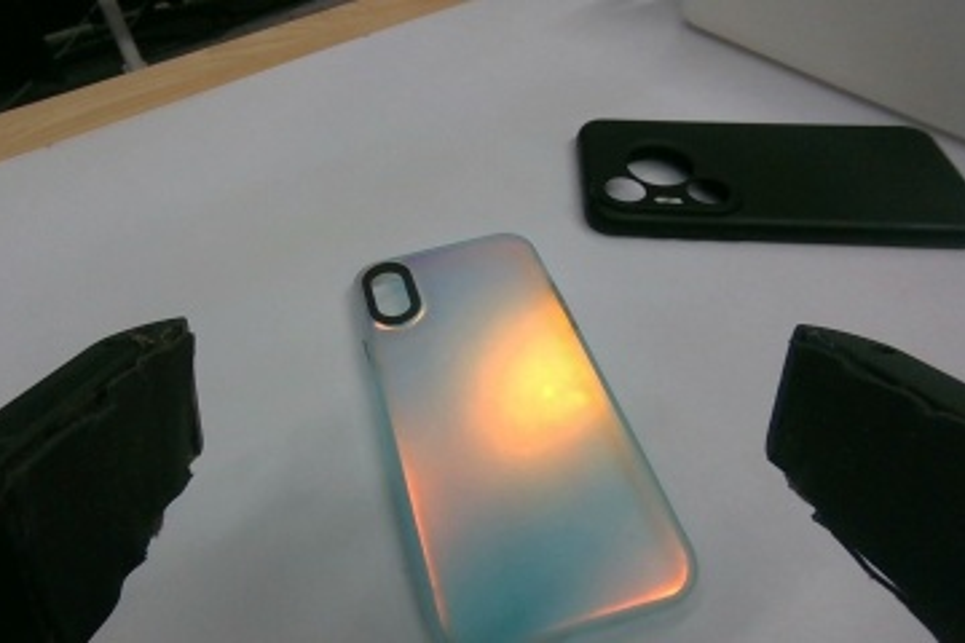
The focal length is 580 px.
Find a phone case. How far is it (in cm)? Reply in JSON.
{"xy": [548, 547], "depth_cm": 16.8}
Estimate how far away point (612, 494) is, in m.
0.177
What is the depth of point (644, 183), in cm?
25.5
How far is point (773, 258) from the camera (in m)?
0.240
